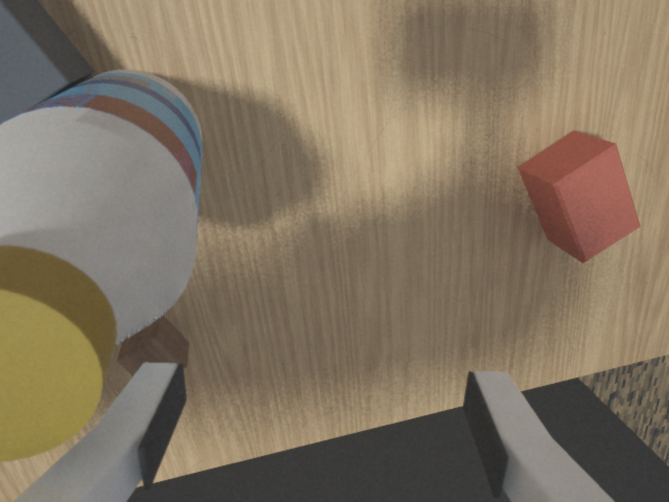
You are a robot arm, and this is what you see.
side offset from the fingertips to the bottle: 4.0 cm left.
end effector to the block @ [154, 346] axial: 10.5 cm.
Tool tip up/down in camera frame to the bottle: Up.
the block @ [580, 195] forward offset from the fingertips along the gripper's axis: 13.7 cm.
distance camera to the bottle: 9.1 cm.
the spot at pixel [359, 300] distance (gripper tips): 16.2 cm.
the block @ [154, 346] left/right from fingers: 8.0 cm left.
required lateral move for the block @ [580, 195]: Right.
